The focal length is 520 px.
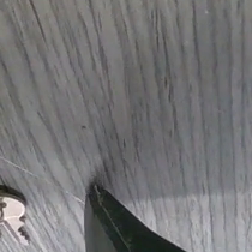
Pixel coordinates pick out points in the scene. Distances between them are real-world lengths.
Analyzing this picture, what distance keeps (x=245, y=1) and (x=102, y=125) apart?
0.045m

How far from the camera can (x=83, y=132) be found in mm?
133

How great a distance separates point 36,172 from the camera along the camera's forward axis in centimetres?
14.7

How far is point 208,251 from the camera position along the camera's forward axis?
0.575ft

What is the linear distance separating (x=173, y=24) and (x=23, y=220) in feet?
0.286

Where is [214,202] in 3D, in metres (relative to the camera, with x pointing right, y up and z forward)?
(0.024, -0.022, 0.154)

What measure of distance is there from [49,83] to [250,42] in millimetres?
44

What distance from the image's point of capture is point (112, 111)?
127 millimetres

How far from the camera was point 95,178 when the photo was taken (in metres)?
0.148

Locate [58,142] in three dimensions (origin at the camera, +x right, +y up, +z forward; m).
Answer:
(-0.018, -0.004, 0.136)

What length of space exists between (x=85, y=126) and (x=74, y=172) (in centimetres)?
2.0

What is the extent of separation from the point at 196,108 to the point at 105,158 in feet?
0.098

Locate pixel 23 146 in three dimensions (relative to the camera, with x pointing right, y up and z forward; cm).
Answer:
(-2.8, -0.6, 13.8)

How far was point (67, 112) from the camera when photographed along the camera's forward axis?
12.7 centimetres

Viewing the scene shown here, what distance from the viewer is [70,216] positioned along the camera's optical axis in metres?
0.164

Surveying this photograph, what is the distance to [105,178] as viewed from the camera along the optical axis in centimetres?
14.7

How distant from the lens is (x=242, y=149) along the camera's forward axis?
0.135 metres

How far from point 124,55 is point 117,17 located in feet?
0.034
